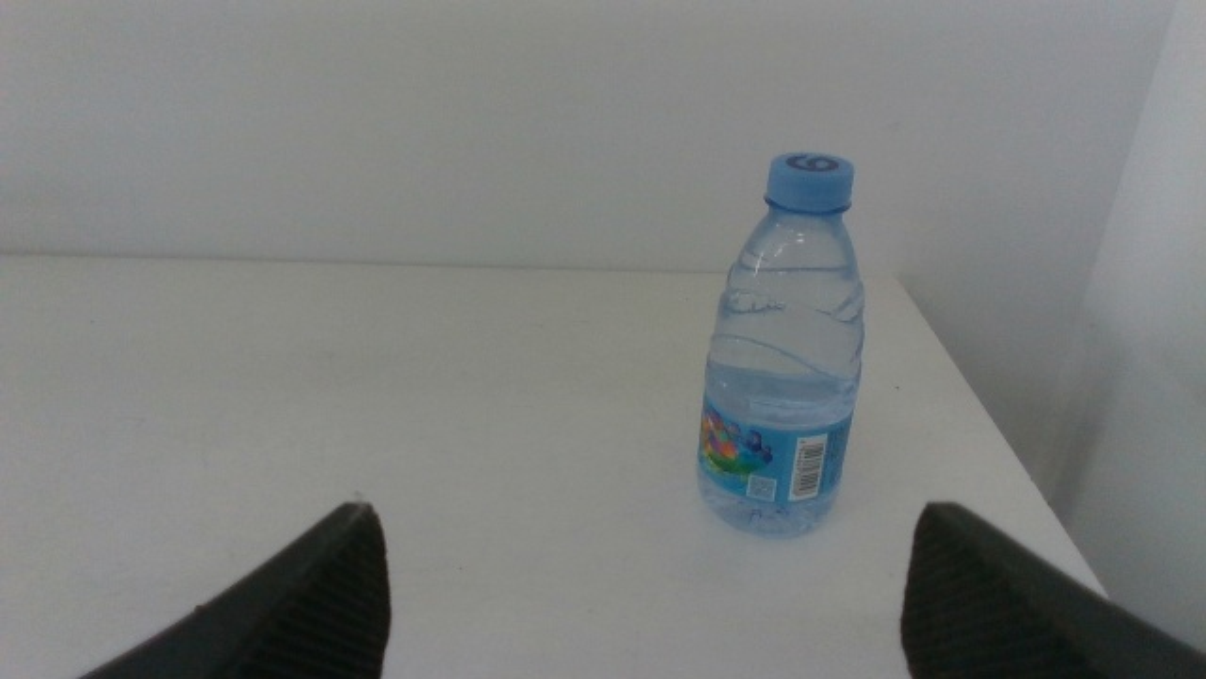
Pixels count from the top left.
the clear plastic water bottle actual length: 162 mm
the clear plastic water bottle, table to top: 162 mm
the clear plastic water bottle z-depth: 338 mm
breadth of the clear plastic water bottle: 60 mm
